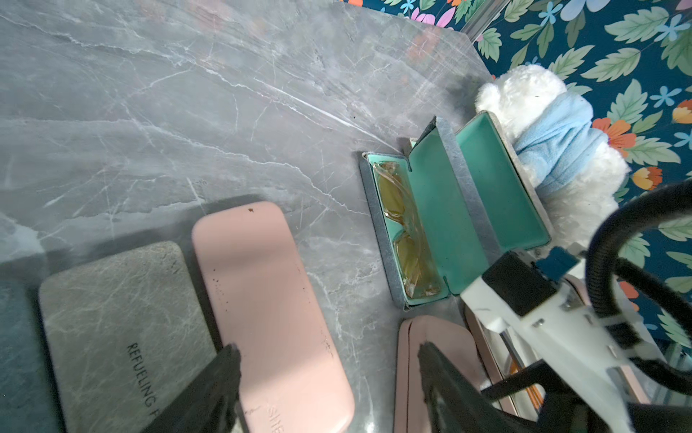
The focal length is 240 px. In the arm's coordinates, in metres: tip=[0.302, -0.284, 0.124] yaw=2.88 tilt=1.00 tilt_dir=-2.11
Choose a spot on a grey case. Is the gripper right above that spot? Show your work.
Grey case: at (131, 345)
Where the gripper would land: (290, 352)
Offset right in the image: about -0.089 m
Offset up in the image: about 0.003 m
Image right, in the arm's axes = (cos(yaw), sin(yaw)) = (cos(2.88), sin(2.88)) = (-0.966, 0.259)
Image up, in the arm's axes = (-sin(yaw), cos(yaw)) = (-0.259, -0.966)
Move = offset right * image right + offset up * image up = -0.089 * (-0.966, 0.259) + 0.003 * (-0.259, -0.966) = (0.085, -0.026) m
New position = tip + move = (0.302, -0.284) + (0.085, -0.026) = (0.387, -0.310) m
Length of the move = sqrt(0.085^2 + (-0.026)^2) = 0.089 m
Lined up (within 0.02 m)? 0.089 >= 0.02, so no
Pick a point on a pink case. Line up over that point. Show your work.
Pink case: at (296, 396)
Where the gripper would land: (290, 352)
Offset right in the image: about 0.006 m
Offset up in the image: about -0.023 m
Image right, in the arm's axes = (cos(yaw), sin(yaw)) = (cos(2.88), sin(2.88)) = (-0.966, 0.259)
Image up, in the arm's axes = (-sin(yaw), cos(yaw)) = (-0.259, -0.966)
Move = offset right * image right + offset up * image up = 0.006 * (-0.966, 0.259) + (-0.023) * (-0.259, -0.966) = (0.000, 0.024) m
New position = tip + move = (0.302, -0.284) + (0.000, 0.024) = (0.302, -0.260) m
Length of the move = sqrt(0.000^2 + 0.024^2) = 0.024 m
Lined up before moving (within 0.02 m)? 0.024 >= 0.02, so no
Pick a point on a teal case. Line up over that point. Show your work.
Teal case: at (481, 212)
Where the gripper would land: (290, 352)
Offset right in the image: about 0.148 m
Offset up in the image: about 0.101 m
Image right, in the arm's axes = (cos(yaw), sin(yaw)) = (cos(2.88), sin(2.88)) = (-0.966, 0.259)
Image up, in the arm's axes = (-sin(yaw), cos(yaw)) = (-0.259, -0.966)
Move = offset right * image right + offset up * image up = 0.148 * (-0.966, 0.259) + 0.101 * (-0.259, -0.966) = (-0.169, -0.059) m
New position = tip + move = (0.302, -0.284) + (-0.169, -0.059) = (0.133, -0.343) m
Length of the move = sqrt((-0.169)^2 + (-0.059)^2) = 0.179 m
Lined up before moving (within 0.02 m)? 0.179 >= 0.02, so no
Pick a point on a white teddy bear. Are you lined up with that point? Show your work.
White teddy bear: at (524, 91)
Where the gripper would land: (290, 352)
Offset right in the image: about 0.297 m
Offset up in the image: about 0.309 m
Image right, in the arm's axes = (cos(yaw), sin(yaw)) = (cos(2.88), sin(2.88)) = (-0.966, 0.259)
Image up, in the arm's axes = (-sin(yaw), cos(yaw)) = (-0.259, -0.966)
Move = offset right * image right + offset up * image up = 0.297 * (-0.966, 0.259) + 0.309 * (-0.259, -0.966) = (-0.367, -0.222) m
New position = tip + move = (0.302, -0.284) + (-0.367, -0.222) = (-0.065, -0.506) m
Length of the move = sqrt((-0.367)^2 + (-0.222)^2) = 0.429 m
Lined up (within 0.02 m)? 0.429 >= 0.02, so no
